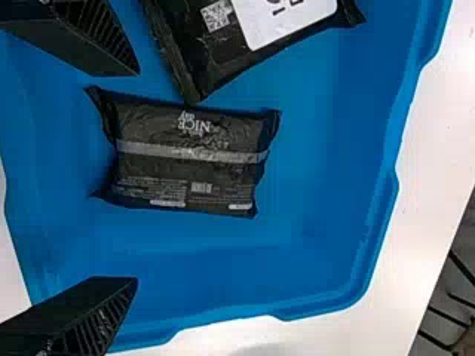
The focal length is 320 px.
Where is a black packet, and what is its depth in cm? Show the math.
Pixel: (195, 152)
Opposite edges: (169, 209), (182, 106)
Size in pixels = sqrt((182 - 169)^2 + (209 - 106)^2) = 104 px
Real size ≈ 7.5 cm
Distance from the camera = focal length * real size / size in pixels = 320 * 7.5 / 104 = 23.1 cm
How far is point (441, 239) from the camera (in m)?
0.398
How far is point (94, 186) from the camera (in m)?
0.233
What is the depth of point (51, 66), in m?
0.191
